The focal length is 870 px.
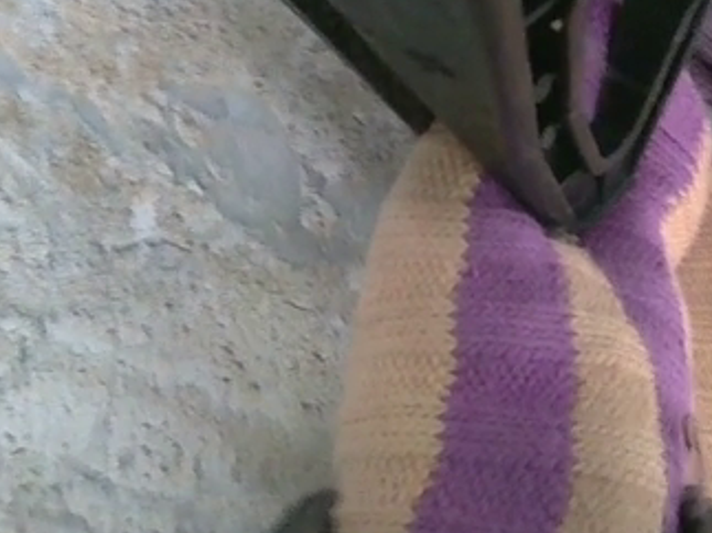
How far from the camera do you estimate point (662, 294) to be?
9.6 centimetres

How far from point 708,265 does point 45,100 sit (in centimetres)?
9.0

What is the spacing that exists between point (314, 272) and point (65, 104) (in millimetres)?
38

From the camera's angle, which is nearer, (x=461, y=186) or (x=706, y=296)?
(x=461, y=186)

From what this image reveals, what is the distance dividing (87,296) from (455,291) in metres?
0.047

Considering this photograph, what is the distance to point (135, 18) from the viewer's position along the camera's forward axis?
120 millimetres

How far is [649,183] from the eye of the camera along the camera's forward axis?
107 millimetres

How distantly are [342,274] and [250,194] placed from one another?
0.64 inches

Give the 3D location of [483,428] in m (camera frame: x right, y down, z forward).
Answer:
(0.012, 0.015, 0.079)

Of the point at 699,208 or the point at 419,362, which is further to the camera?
the point at 699,208

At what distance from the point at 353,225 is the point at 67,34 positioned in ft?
0.147

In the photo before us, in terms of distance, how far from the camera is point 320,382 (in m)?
0.113

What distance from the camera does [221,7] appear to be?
4.92 inches

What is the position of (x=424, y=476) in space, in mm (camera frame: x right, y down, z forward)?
(6, 19, 79)

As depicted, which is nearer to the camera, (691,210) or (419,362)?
(419,362)

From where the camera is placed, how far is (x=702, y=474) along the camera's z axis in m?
0.101

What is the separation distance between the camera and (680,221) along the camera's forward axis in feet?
0.364

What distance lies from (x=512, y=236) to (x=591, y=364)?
1.6cm

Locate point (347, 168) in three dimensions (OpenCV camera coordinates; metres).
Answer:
(-0.001, -0.014, 0.123)

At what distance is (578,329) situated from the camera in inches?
3.29

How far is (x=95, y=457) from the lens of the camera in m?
0.103
